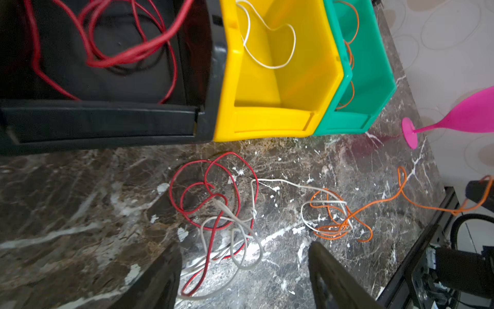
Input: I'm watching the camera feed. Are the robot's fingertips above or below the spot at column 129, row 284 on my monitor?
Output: Above
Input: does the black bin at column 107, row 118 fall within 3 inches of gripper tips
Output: No
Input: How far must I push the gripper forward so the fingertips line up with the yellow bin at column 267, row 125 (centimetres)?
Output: Approximately 9.3 centimetres
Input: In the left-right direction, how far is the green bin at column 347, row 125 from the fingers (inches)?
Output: 5.3 inches to the right
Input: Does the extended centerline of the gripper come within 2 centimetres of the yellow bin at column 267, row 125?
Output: No
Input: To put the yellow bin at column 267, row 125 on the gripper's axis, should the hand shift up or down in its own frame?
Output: Up
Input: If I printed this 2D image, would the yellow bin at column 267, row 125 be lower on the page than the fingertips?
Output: No
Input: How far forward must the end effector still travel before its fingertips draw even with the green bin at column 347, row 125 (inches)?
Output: Approximately 6.2 inches
